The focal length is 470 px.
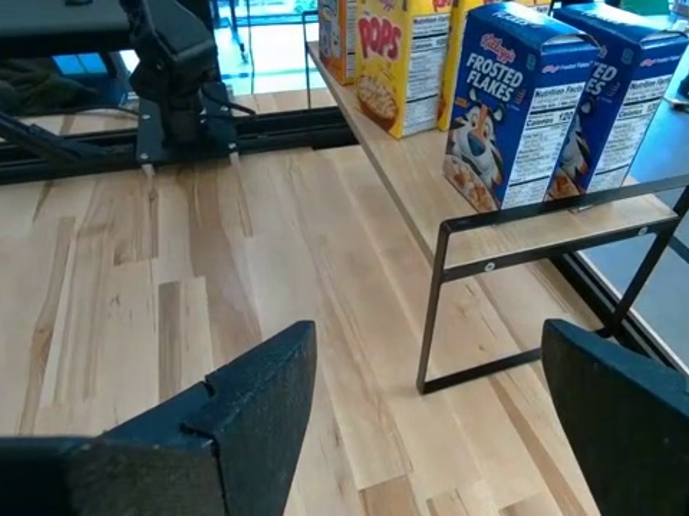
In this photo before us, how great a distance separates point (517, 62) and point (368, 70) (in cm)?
17.6

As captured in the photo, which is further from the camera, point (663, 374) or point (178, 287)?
point (178, 287)

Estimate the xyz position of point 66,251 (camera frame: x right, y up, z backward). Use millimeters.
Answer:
(-292, 7, -521)

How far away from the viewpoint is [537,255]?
0.306m

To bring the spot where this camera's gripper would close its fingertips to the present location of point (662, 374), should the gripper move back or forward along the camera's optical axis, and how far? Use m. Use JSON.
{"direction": "back", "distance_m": 0.037}

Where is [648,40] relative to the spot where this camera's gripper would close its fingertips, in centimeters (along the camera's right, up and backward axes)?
(15.0, 14.2, -13.8)

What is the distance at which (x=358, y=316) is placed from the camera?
452 millimetres

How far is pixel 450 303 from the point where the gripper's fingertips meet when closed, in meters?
0.365

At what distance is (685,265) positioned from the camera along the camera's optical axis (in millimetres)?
1715

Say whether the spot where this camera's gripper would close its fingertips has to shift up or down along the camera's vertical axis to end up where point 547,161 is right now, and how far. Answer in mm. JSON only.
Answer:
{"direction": "up", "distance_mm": 81}

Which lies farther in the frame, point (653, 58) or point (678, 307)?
point (678, 307)

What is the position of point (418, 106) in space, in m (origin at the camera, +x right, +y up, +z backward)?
(0.063, 0.128, -0.388)

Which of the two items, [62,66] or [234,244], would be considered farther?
[62,66]

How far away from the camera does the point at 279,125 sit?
690 mm

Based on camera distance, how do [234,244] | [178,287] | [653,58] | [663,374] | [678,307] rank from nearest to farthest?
[663,374] < [653,58] < [178,287] < [234,244] < [678,307]

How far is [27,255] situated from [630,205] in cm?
57.5

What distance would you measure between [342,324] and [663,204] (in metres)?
0.289

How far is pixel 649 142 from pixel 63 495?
300.0 centimetres

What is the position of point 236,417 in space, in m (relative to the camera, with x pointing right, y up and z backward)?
(-0.015, -0.022, -0.067)

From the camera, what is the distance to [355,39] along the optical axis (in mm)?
446

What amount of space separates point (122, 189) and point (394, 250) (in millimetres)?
347

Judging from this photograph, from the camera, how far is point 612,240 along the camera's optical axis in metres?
0.318

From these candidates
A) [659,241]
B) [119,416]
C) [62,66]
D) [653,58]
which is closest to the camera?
[653,58]

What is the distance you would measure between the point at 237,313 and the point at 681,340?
5.291 ft

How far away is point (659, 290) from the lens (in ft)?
5.329

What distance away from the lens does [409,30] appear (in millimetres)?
339

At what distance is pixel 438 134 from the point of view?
16.17 inches
